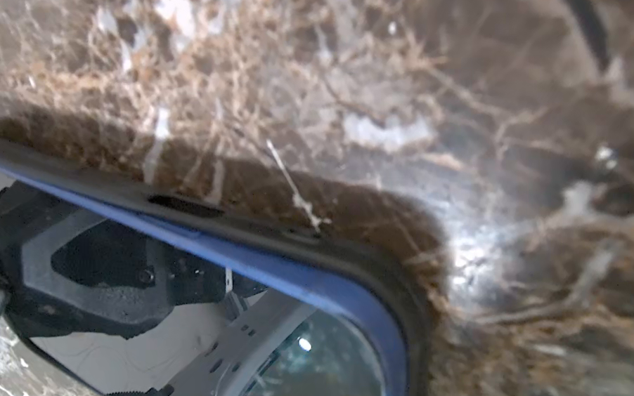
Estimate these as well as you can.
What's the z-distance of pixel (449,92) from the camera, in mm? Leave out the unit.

67

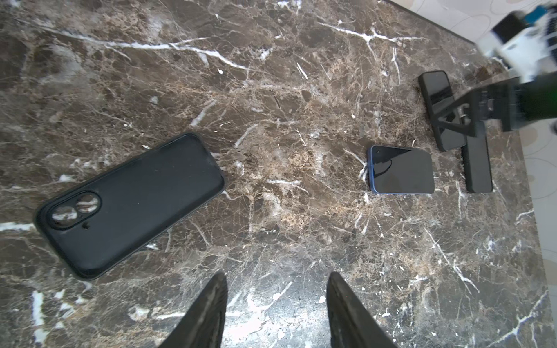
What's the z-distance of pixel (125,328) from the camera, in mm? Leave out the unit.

179

